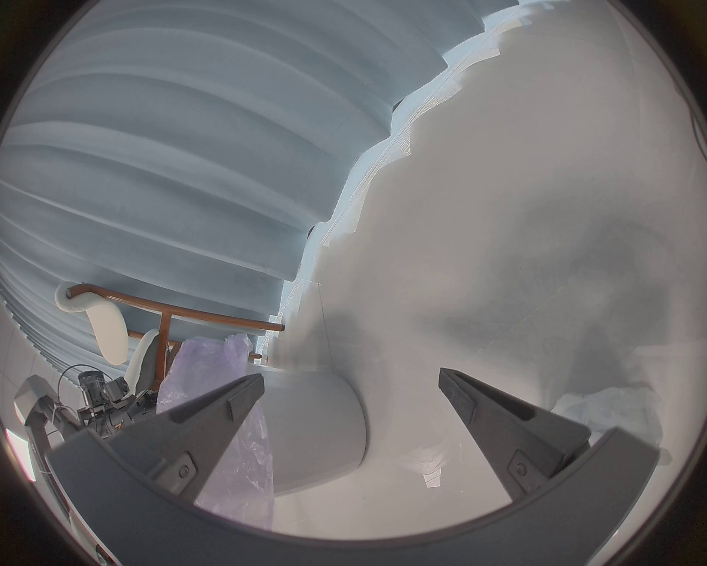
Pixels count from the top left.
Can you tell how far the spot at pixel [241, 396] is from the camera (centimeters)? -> Looks like 6.9 cm.
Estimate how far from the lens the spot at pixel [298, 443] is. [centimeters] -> Around 16.0 cm.
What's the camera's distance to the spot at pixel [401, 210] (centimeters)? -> The depth is 31.3 cm.
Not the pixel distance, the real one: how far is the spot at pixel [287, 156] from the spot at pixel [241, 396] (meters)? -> I get 0.452 m.
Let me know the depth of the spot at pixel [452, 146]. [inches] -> Roughly 9.7 in.
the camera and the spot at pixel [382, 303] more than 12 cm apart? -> yes
